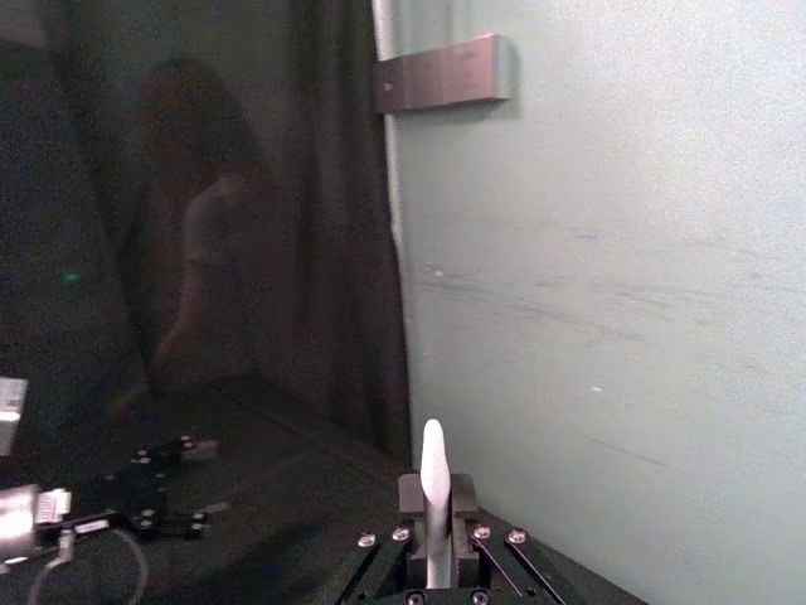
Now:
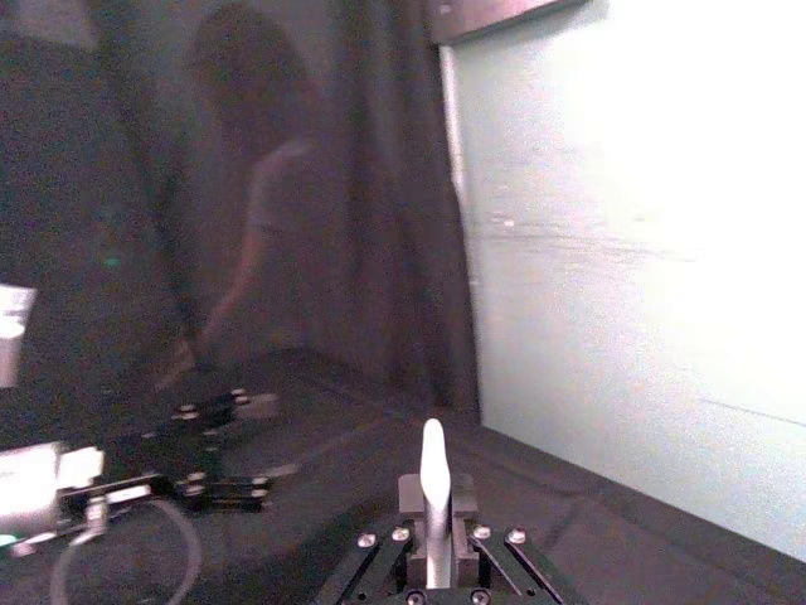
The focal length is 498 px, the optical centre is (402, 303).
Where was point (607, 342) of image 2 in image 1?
[515, 383]
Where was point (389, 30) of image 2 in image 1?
[339, 99]
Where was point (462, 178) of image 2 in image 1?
[400, 230]
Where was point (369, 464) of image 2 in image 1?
[297, 492]
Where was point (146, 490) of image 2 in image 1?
[106, 524]
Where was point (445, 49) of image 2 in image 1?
[388, 119]
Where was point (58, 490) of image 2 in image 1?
[35, 525]
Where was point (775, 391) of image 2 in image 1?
[638, 434]
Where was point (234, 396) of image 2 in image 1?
[182, 442]
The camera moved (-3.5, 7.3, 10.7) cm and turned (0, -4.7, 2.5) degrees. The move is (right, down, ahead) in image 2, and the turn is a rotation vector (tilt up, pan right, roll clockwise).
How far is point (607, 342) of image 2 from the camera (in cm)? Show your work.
Same point in image 1: (515, 383)
Lens distortion: small
With the camera's turn undone = (515, 383) rotated by (0, 4.7, -2.5) degrees = (562, 379)
Disparity in x = 562 - 607 = -45 px
Pixels from centre = 562 - 402 = 160 px
Depth = (focal length * move right - pixels from centre * move ahead) / disparity = (498 * (-3.5) - 160 * 10.7) / (-45) = (-1743 - 1712) / (-45) = -3455 / (-45) = 76.8 cm
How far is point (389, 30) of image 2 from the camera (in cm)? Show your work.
Same point in image 1: (339, 99)
Lens distortion: small
With the camera's turn undone = (339, 99) rotated by (0, 4.7, -2.5) degrees = (371, 103)
Disparity in y = 103 - 30 = 73 px
Pixels from centre = 103 - 303 = -200 px
Depth = (focal length * move down - pixels from centre * move ahead) / disparity = (498 * 7.3 - (-200) * 10.7) / 73 = (3635.4 - (-2140)) / 73 = 5775.4 / 73 = 79.1 cm
